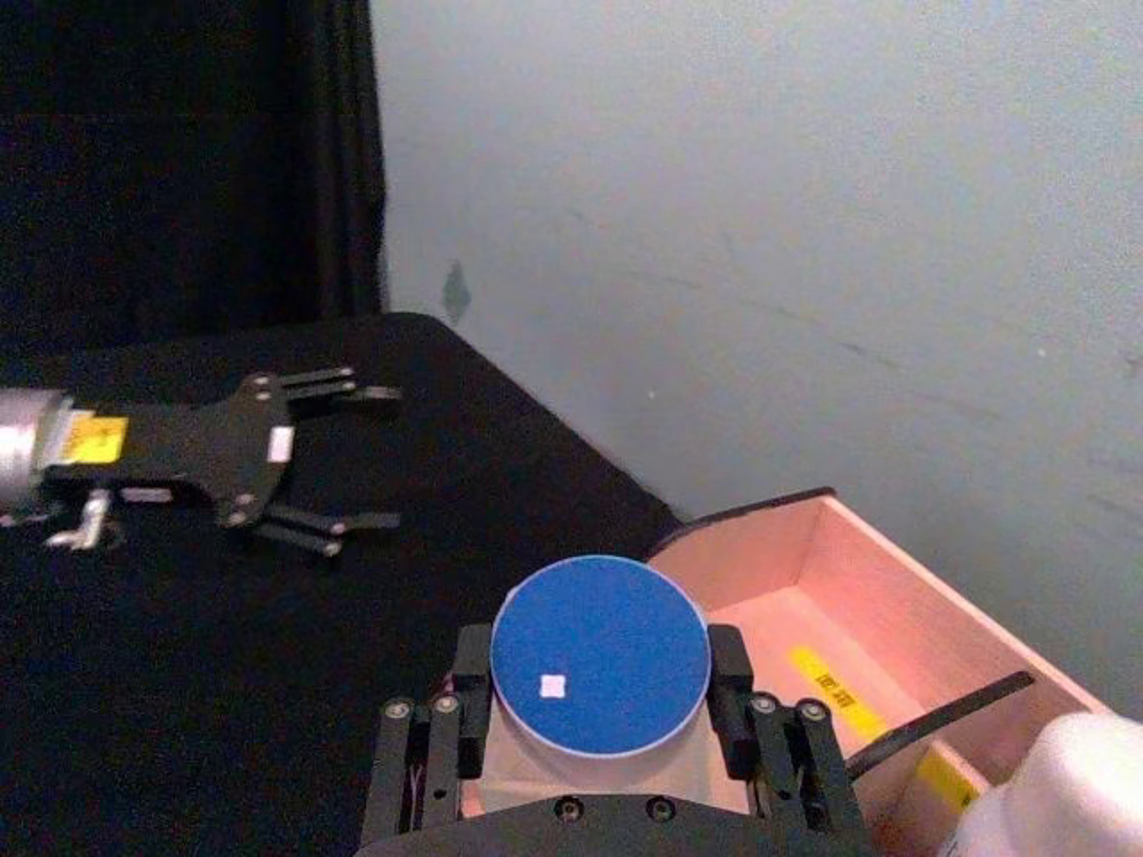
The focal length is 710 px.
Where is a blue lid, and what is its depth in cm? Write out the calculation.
Position in the image: (600, 650)
Edge pixels: (492, 655), (708, 655)
Apparent size = 708 − 492 = 216 px
Actual size ≈ 4.5 cm
Distance = focal length × actual size / apparent size = 710 × 4.5 / 216 = 14.8 cm
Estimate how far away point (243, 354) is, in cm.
72.8
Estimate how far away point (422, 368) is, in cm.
72.6
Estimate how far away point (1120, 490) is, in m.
0.287
